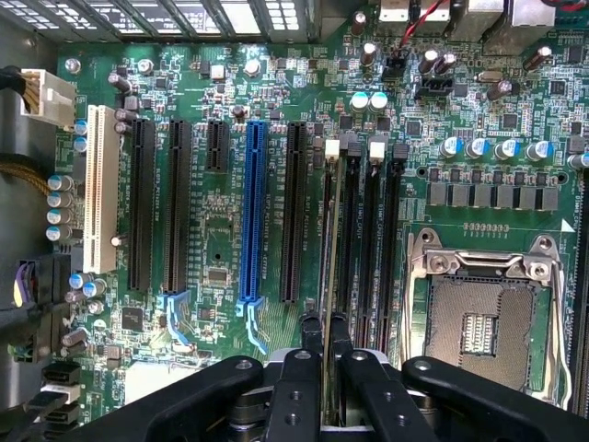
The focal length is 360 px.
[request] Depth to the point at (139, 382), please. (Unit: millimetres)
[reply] 190
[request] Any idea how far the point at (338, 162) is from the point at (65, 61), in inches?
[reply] 6.3
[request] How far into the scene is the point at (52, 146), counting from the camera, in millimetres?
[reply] 200
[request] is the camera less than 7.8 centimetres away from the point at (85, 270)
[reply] no
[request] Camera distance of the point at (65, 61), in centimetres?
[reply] 19.7
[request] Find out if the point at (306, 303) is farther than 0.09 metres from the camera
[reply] yes
